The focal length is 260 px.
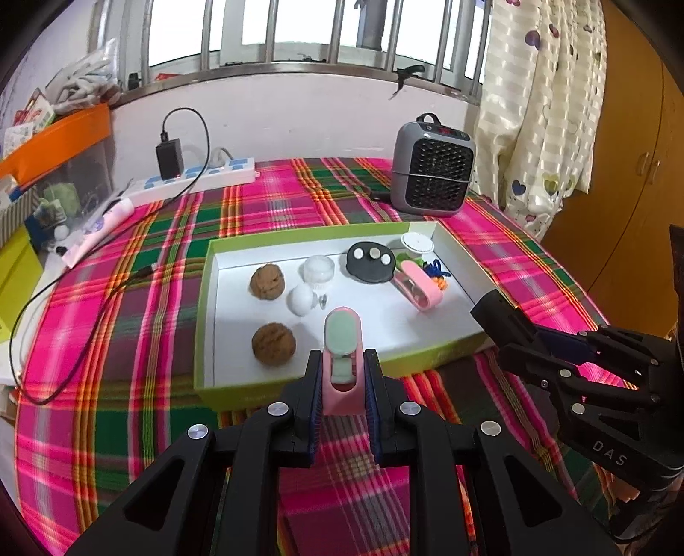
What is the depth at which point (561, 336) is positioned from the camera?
4.92 inches

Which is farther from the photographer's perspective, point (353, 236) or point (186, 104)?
point (186, 104)

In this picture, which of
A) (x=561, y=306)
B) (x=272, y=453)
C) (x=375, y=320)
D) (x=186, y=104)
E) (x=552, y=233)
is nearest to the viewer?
(x=272, y=453)

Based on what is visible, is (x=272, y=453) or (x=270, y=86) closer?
(x=272, y=453)

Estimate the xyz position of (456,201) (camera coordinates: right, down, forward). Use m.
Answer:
(0.162, -0.126, 0.332)

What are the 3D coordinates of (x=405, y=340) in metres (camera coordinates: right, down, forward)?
(0.050, 0.039, 0.201)

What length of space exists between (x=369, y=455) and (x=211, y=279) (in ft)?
0.59

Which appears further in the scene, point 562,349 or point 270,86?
point 270,86

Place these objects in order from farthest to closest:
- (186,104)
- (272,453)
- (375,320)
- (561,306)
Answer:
(186,104) > (561,306) > (375,320) > (272,453)

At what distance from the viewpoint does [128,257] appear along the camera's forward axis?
0.790ft

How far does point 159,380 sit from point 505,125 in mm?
868

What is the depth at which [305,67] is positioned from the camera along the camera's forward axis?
1.312 feet

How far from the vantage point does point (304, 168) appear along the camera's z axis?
459mm

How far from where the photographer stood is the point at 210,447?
0.199 feet

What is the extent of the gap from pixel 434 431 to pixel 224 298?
0.20 m

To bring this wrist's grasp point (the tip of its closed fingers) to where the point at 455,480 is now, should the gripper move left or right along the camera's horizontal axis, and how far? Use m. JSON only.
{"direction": "right", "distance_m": 0.028}

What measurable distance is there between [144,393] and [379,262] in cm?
22.9

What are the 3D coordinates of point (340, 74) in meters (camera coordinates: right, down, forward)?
(-0.004, -0.469, 0.428)

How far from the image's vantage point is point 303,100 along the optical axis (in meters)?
0.46

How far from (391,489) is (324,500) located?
4.0cm

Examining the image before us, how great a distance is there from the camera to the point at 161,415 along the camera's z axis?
13.5cm

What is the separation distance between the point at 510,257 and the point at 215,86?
61.9cm

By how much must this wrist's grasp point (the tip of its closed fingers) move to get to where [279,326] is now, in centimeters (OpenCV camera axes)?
(-4.1, -1.1, 4.1)

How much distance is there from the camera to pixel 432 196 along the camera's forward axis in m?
0.33

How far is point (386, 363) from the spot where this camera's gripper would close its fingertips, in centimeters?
3.3

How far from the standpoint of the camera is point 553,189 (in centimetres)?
59.2

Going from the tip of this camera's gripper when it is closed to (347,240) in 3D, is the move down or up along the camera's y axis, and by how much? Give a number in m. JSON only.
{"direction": "up", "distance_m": 0.085}
